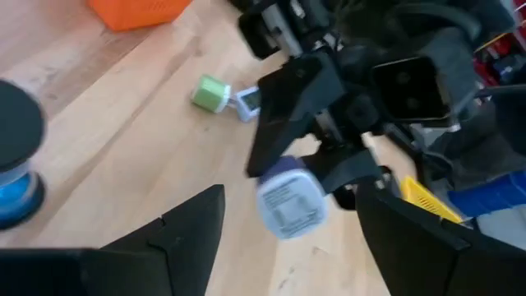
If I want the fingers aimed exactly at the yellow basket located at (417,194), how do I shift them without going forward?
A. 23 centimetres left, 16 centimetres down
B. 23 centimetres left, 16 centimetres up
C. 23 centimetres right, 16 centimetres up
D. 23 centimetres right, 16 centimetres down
D.
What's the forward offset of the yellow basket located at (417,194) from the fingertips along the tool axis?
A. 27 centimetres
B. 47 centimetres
A.
